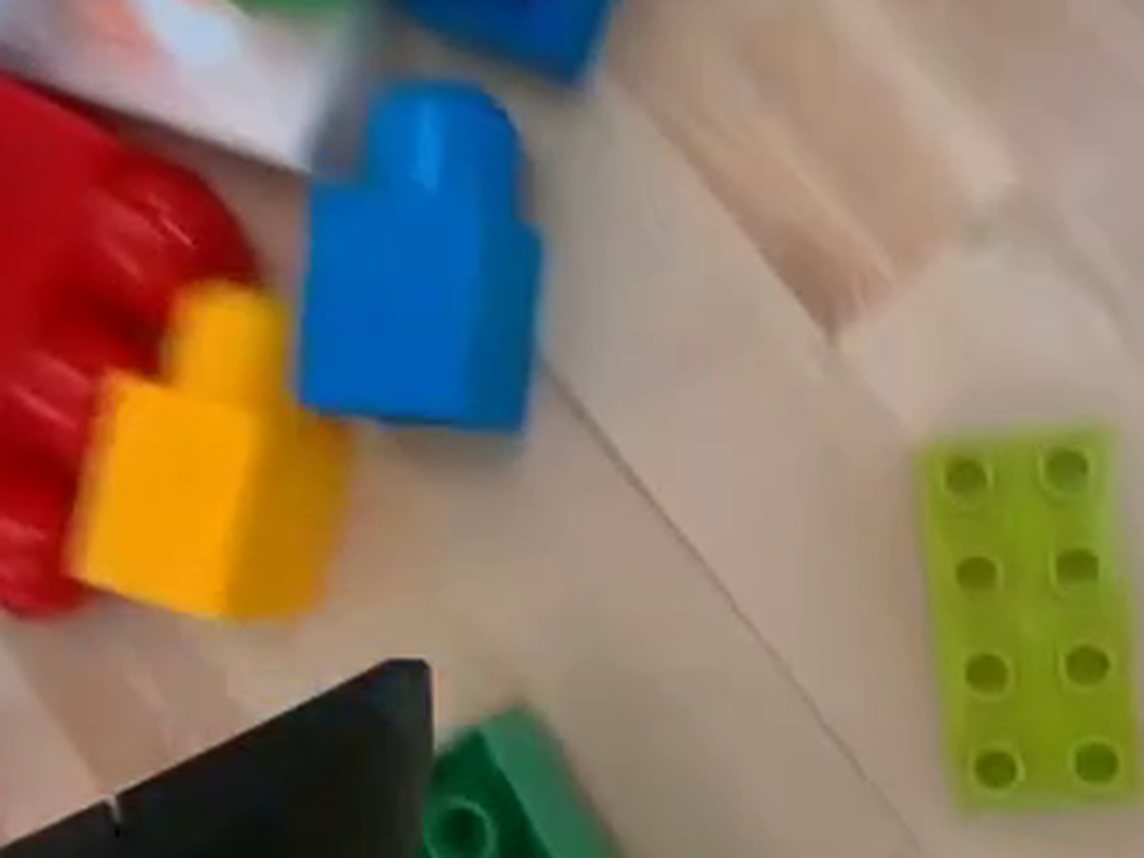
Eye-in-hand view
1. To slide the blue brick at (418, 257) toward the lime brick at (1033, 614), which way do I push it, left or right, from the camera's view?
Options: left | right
right
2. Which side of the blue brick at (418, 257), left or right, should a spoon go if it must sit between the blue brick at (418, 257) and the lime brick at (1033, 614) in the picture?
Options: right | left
right
